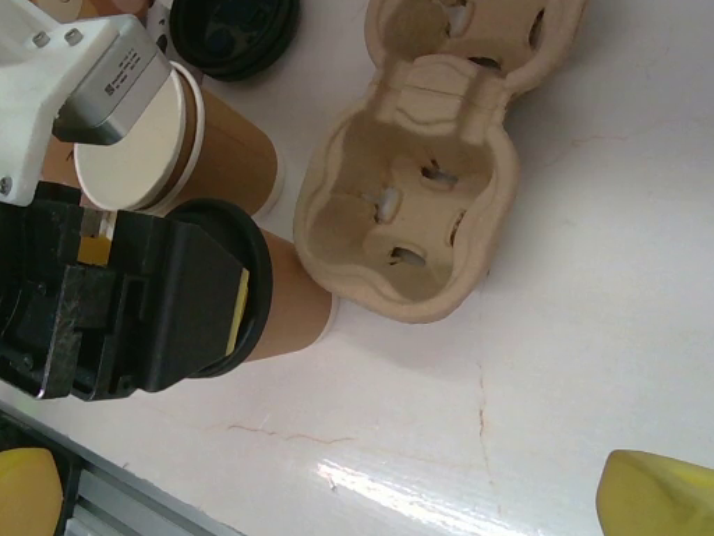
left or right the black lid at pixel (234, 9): left
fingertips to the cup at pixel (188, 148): left: 7.1 cm, up: 0.8 cm, forward: 21.0 cm
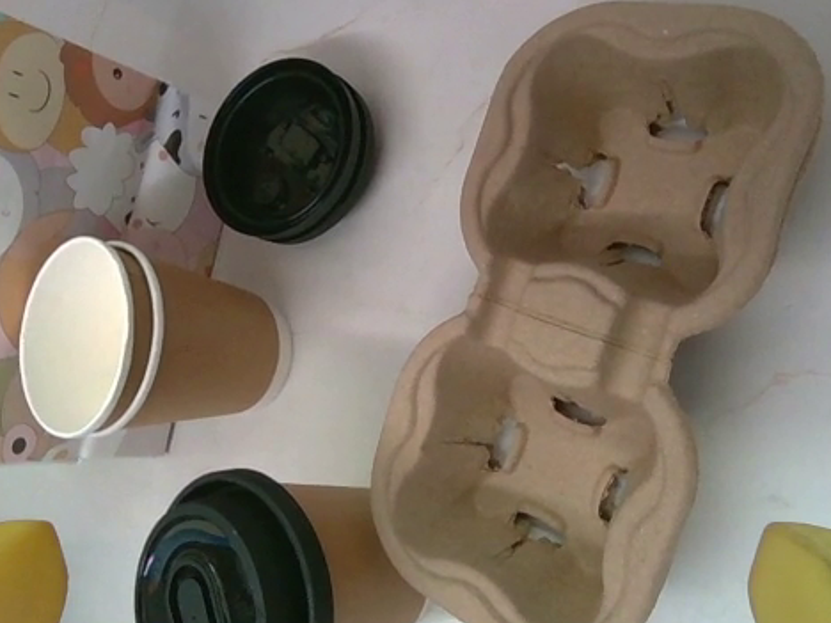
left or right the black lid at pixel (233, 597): left
